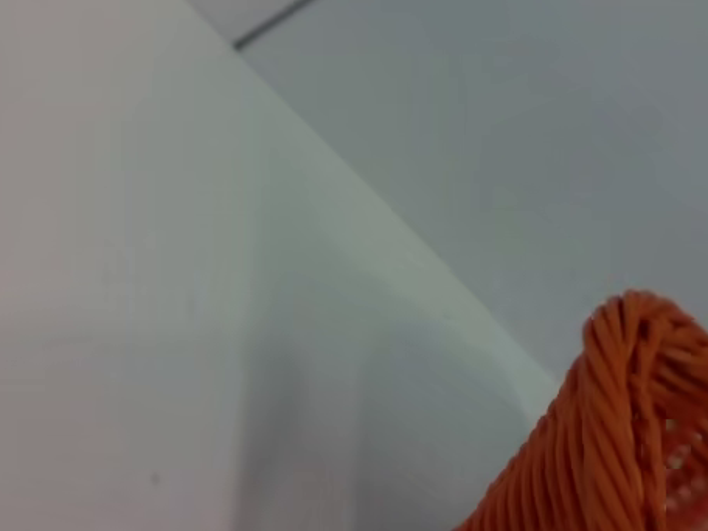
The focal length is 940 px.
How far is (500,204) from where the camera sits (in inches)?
18.60

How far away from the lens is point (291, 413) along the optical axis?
12.55 inches

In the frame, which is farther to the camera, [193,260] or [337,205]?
[337,205]

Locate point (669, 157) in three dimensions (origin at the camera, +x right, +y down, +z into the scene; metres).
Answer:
(0.151, -0.052, 0.448)

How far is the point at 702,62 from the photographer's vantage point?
40.7 cm

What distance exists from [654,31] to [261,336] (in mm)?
212

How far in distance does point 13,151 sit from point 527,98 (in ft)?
0.79

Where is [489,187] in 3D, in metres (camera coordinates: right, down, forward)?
(0.067, -0.039, 0.464)

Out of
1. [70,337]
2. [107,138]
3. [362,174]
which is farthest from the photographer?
[362,174]

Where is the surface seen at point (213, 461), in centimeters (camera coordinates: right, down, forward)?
(-4.0, 5.6, 27.3)

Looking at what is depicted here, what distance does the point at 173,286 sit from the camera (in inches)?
11.59

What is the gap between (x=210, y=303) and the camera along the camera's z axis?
1.005 feet

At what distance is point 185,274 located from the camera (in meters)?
0.30

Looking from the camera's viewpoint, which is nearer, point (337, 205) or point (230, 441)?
point (230, 441)

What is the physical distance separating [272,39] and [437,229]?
13.7 centimetres

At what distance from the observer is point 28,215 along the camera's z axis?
0.26 meters

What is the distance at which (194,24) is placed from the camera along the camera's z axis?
38.6 centimetres

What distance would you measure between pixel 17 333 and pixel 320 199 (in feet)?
0.64

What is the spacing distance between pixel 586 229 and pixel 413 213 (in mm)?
90

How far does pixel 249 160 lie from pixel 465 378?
6.39 inches

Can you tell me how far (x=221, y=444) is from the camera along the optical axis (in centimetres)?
28.0

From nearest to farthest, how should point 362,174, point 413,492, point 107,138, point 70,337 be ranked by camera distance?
point 70,337 < point 107,138 < point 413,492 < point 362,174

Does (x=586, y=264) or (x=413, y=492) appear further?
(x=586, y=264)
